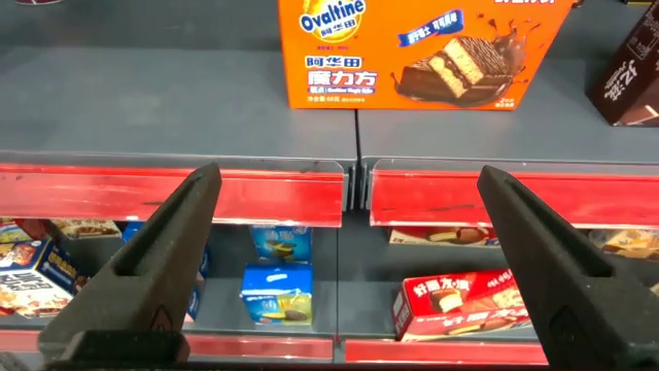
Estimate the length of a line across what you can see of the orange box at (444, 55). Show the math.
Actual size ≈ 17.7 cm
Opposite edges: (283, 55), (544, 55)
Size in pixels = 544 - 283 = 261 px
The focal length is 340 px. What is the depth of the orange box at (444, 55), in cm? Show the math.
Depth = focal length · actual size / size in pixels = 340 · 17.7 / 261 = 23.1 cm
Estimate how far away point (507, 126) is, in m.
0.255
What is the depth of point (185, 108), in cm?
26.6
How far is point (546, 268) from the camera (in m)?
0.085
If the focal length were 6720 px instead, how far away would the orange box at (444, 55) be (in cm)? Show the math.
Depth = focal length · actual size / size in pixels = 6720 · 17.7 / 261 = 455.7 cm
